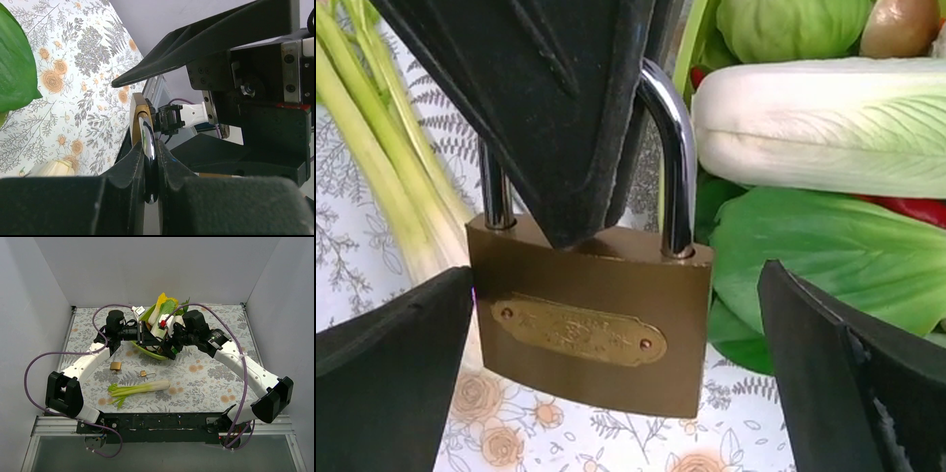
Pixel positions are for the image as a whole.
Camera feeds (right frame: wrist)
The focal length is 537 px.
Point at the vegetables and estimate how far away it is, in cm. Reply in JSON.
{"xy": [892, 128], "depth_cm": 26.6}
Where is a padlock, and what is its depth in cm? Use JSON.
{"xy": [589, 332], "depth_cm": 13.4}
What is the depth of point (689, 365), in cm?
13.3
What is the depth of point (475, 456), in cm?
37.1
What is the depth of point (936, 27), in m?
0.37
